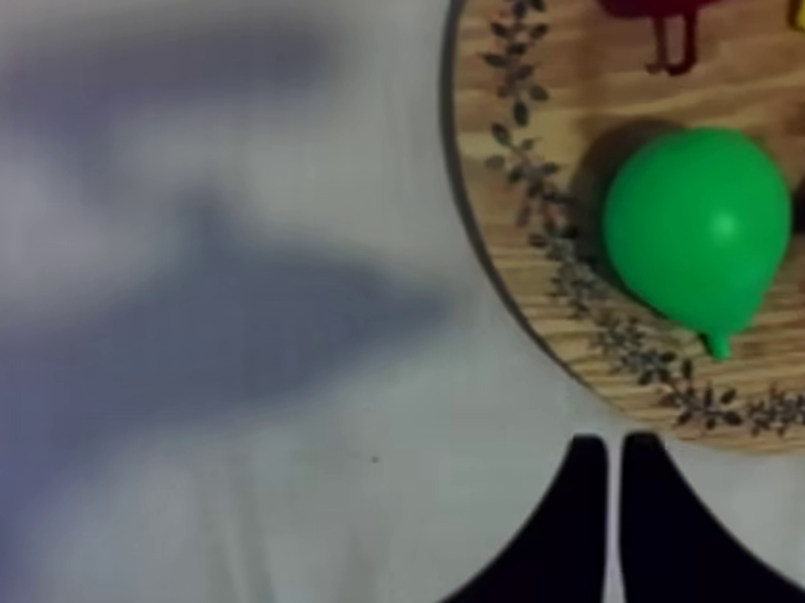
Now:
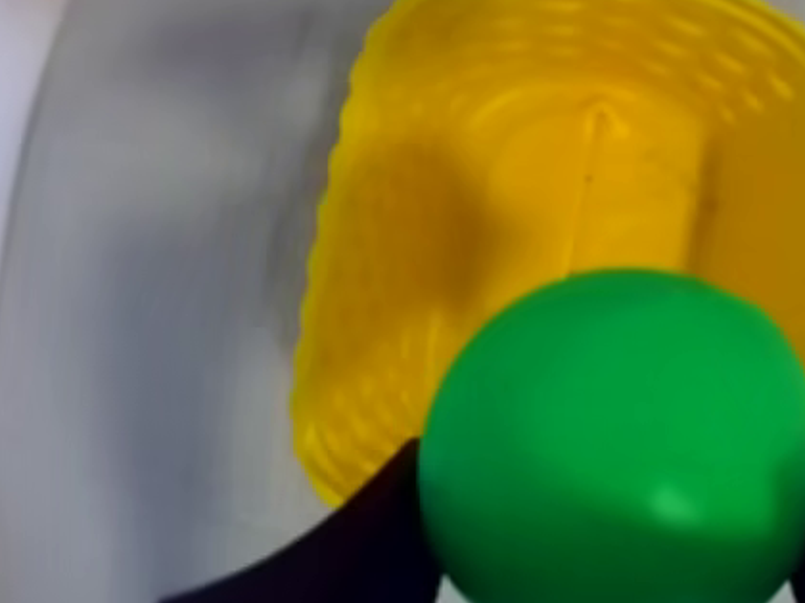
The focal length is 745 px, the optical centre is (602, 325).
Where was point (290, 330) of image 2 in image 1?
out of view
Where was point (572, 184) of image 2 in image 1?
out of view
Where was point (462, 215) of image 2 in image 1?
out of view
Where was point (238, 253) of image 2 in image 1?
out of view
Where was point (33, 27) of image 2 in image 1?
out of view
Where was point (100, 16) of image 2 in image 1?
out of view
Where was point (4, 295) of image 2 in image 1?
out of view
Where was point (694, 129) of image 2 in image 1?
out of view
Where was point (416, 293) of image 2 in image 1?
out of view
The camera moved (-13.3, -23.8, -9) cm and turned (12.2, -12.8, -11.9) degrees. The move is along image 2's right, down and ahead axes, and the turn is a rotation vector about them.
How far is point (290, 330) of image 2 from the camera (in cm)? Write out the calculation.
In image 1: out of view, so can't triangulate
Depth by eye ≈ 35.5 cm
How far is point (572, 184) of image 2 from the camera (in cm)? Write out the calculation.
In image 1: out of view, so can't triangulate
Depth by eye ≈ 35.5 cm
